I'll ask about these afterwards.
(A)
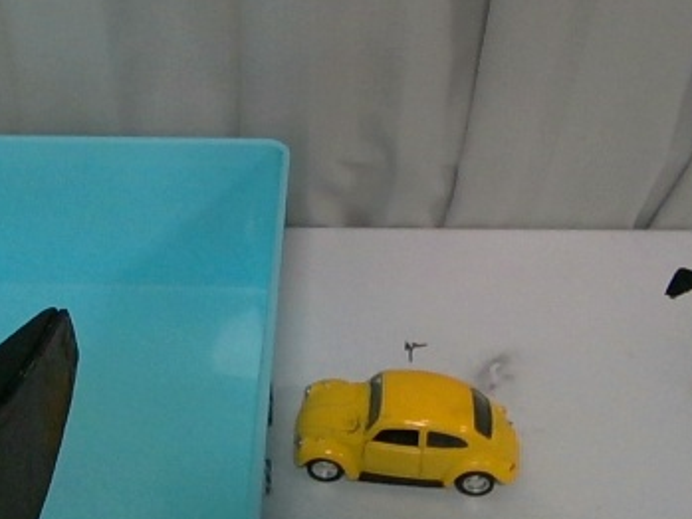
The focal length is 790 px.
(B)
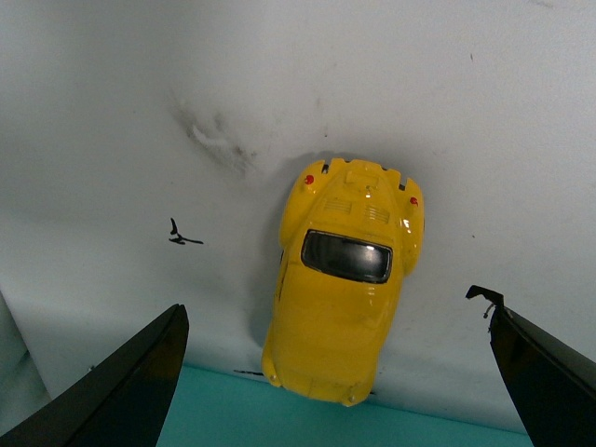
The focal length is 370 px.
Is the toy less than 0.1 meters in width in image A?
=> Yes.
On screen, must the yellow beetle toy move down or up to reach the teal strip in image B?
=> Down.
